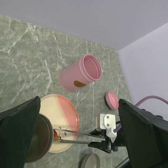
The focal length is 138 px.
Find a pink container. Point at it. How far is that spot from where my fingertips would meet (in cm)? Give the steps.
Where the fingertips would meet: pixel (78, 101), depth ≈ 14.9 cm
Pink container: pixel (74, 73), depth ≈ 52.5 cm
Ahead = object depth - fingertip depth = 52.5 - 14.9 = 37.6 cm
Right of the fingertips ≈ -3.2 cm
Down from the fingertips ≈ -6.1 cm
Total distance = sqrt(ahead^2 + right^2 + down^2) = sqrt(37.6^2 + (-3.2)^2 + (-6.1)^2) = 38.2 cm
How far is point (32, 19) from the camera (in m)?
0.575
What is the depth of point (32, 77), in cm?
51.0
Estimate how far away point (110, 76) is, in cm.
88.8
